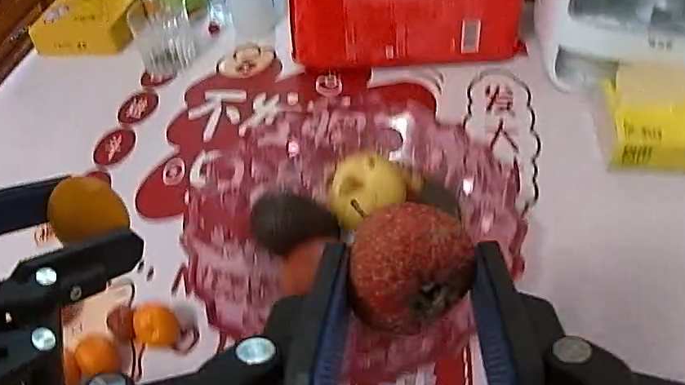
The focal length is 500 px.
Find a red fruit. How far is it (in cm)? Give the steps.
Position in the image: (411, 254)
Opposite edges: (412, 203), (412, 334)
Apparent size = 334 - 203 = 131 px
Physical size ≈ 3.1 cm
Depth = focal length × physical size / apparent size = 500 × 3.1 / 131 = 11.8 cm
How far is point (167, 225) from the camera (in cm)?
44.9
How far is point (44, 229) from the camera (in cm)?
42.8
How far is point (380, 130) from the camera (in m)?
0.484
